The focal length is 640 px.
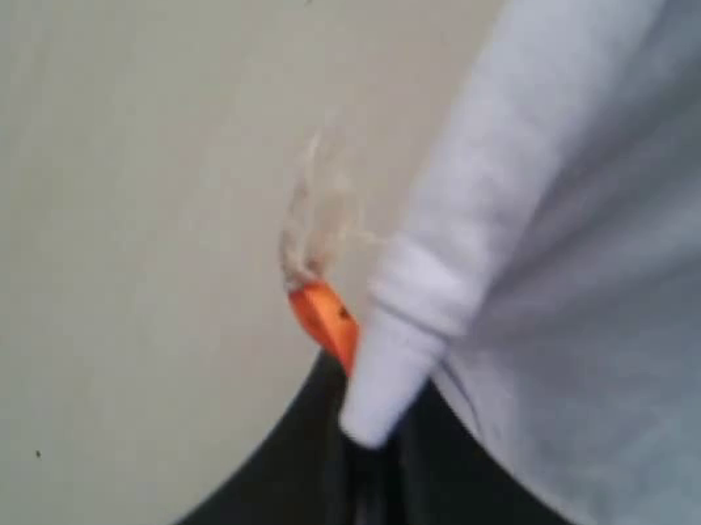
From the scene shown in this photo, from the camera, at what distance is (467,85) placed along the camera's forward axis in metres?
0.232

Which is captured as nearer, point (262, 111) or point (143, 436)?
point (262, 111)

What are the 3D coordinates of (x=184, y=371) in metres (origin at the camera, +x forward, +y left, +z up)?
(0.308, 0.078, -0.051)

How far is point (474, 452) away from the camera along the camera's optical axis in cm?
8.3

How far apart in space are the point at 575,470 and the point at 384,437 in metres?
0.159

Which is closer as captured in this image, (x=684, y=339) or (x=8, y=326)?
(x=684, y=339)

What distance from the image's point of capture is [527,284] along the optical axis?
0.739 ft

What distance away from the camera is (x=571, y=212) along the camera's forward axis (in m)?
0.217

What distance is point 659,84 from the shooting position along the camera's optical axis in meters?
0.203

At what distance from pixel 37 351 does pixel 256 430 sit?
143 millimetres

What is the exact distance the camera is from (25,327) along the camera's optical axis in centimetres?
35.8

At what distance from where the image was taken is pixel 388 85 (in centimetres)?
24.9

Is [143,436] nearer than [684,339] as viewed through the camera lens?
No

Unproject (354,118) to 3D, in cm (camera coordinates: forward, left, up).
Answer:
(25.7, -0.2, 5.8)

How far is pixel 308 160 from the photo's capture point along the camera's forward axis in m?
0.265

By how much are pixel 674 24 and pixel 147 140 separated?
0.229m

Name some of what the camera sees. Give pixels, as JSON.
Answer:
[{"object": "orange tag", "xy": [322, 314]}, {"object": "ribbed collar", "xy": [408, 317]}]

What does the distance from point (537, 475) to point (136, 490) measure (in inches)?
7.79
